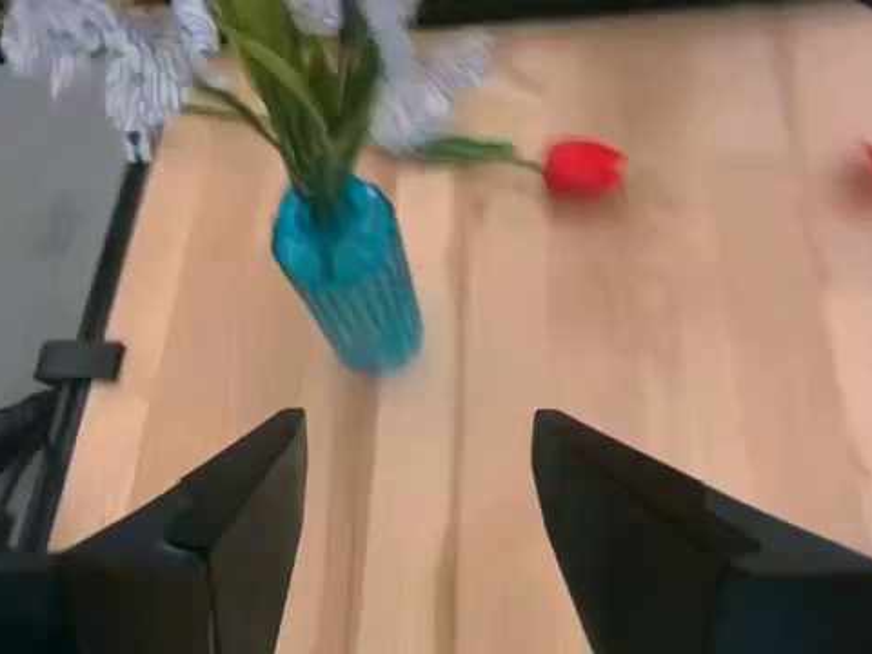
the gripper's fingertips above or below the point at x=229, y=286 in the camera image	Below
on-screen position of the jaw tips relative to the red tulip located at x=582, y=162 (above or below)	Below
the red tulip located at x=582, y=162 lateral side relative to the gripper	Right
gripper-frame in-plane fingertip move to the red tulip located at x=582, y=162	Right: 11.1 centimetres / up: 2.9 centimetres
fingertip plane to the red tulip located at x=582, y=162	25.1 centimetres
